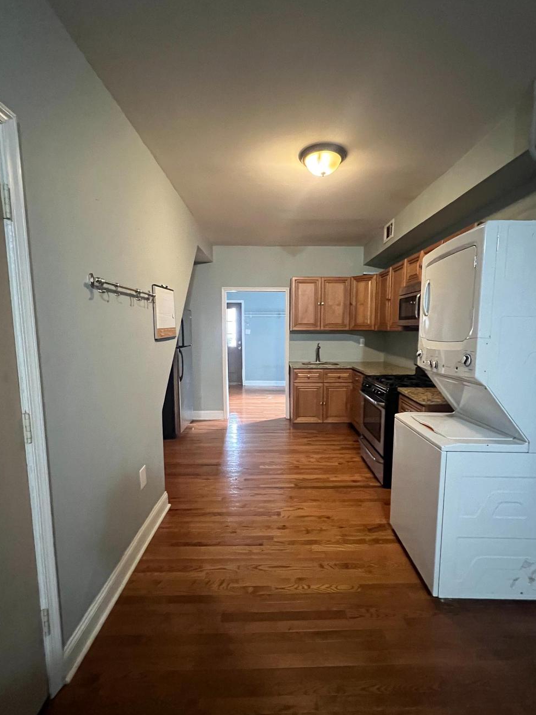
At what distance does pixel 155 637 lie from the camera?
1.43 m

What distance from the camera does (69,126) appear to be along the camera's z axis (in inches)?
52.6

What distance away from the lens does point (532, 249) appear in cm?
136

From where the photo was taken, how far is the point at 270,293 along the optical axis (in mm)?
7435

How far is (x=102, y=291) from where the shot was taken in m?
1.56

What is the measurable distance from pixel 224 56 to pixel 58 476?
1.89 meters

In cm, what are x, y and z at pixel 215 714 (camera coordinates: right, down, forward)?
(-19, 132, 112)

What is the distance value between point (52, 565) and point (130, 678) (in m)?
0.58

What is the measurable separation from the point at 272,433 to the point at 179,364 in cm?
162

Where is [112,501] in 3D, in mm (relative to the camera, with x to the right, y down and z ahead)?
(-816, 766, 1656)

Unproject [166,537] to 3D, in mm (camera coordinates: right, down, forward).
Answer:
(-691, 1241, 2137)

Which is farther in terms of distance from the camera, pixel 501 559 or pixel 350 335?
pixel 350 335

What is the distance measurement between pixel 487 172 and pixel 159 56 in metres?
1.89

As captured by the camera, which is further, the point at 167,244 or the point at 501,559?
the point at 167,244

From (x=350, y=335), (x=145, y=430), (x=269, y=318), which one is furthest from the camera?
(x=269, y=318)

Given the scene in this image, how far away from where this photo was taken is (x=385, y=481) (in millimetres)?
2735

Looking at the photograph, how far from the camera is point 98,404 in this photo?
1.53 m

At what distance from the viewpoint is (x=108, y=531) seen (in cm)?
162

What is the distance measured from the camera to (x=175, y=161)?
2300 mm

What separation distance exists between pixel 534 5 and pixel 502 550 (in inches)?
91.3

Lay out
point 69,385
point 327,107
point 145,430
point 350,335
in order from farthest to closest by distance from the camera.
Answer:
point 350,335
point 145,430
point 327,107
point 69,385

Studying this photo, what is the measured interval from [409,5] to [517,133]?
943 mm
